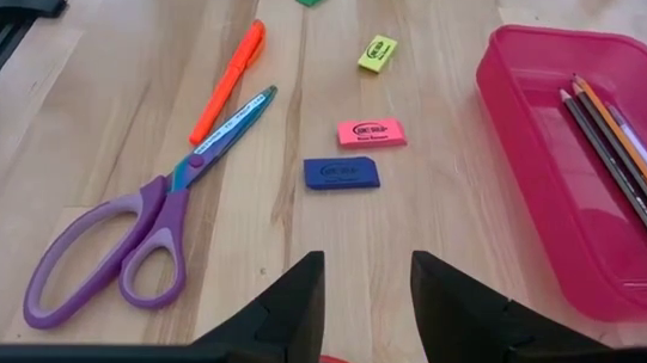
Gripper shoves the orange pen located at (251, 45) sideways, camera view: which way does it go, right or left? Left.
After a quarter turn clockwise of the image, which of the orange pen located at (251, 45) or the thin dark pencil located at (640, 203) lies closer to the right edge? The orange pen.
After rotating the image 360 degrees, is the purple-handled scissors located at (156, 203) on the right or left of the thin dark pencil located at (640, 203)? Left.
If this image had been mistakenly mirrored left-to-right, on which side of the thin dark pencil located at (640, 203) would the orange pen located at (251, 45) appear, left or right? Right.
